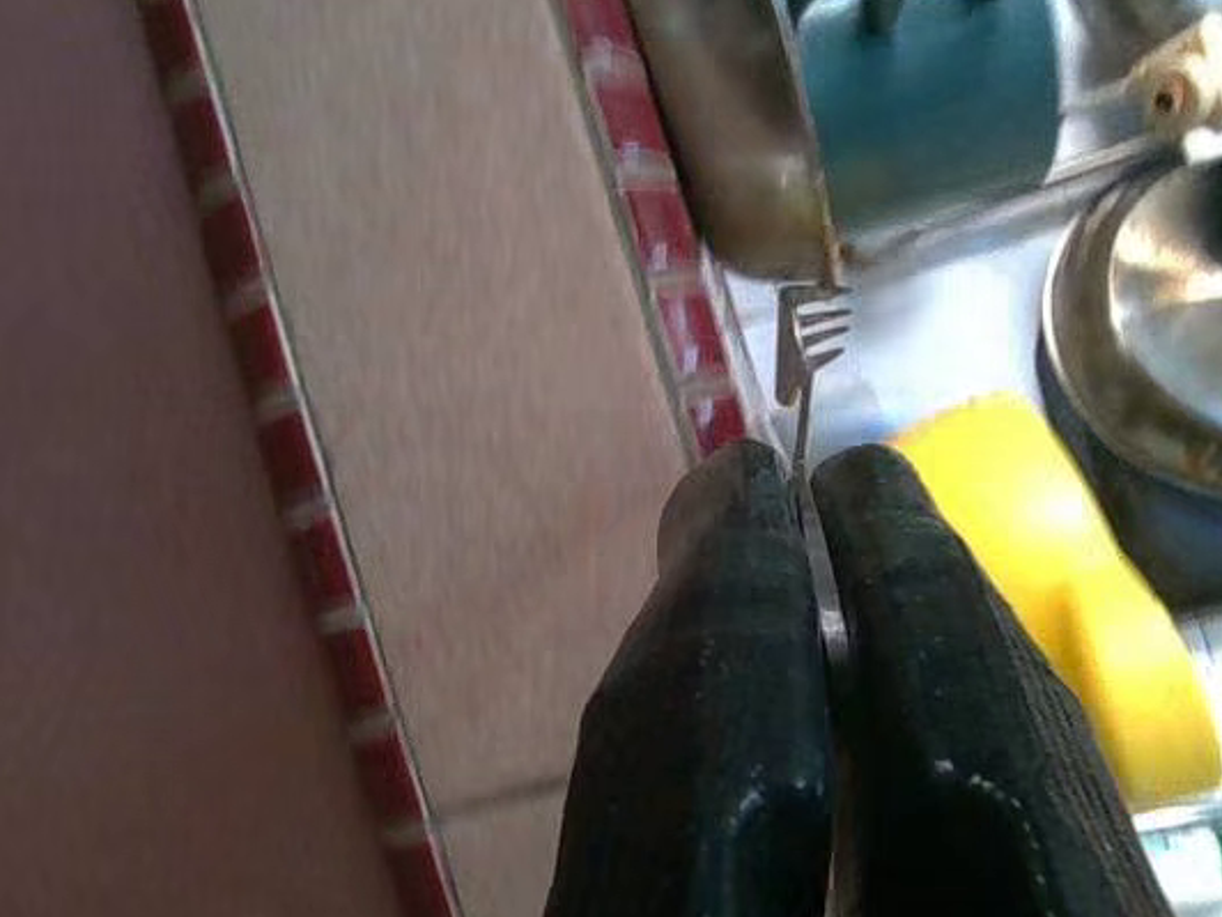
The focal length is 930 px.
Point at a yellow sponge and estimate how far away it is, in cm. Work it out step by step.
Position in the image: (1002, 481)
Endpoints: (953, 409), (1205, 789)
Apparent size = √((1205 - 953)² + (789 - 409)²) = 456 px
Physical size ≈ 10.3 cm
Depth = focal length · physical size / apparent size = 930 · 10.3 / 456 = 21.0 cm
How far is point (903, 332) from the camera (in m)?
0.721
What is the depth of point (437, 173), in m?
0.165
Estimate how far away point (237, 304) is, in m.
0.176
